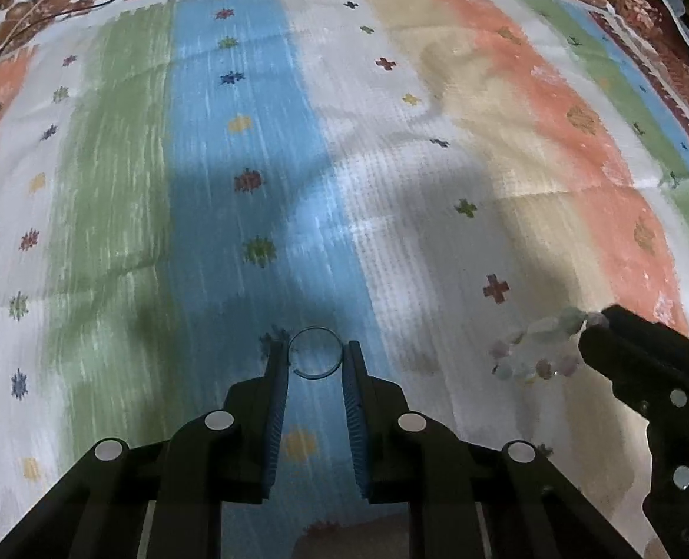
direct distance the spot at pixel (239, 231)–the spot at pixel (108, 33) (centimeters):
34.8
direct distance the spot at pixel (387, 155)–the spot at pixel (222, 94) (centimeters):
14.8
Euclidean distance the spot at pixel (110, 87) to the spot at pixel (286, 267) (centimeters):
26.2
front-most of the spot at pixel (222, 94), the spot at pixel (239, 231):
spot at pixel (239, 231)
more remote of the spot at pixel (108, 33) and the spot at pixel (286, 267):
spot at pixel (108, 33)
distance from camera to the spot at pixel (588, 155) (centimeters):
27.4
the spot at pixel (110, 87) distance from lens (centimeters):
25.9
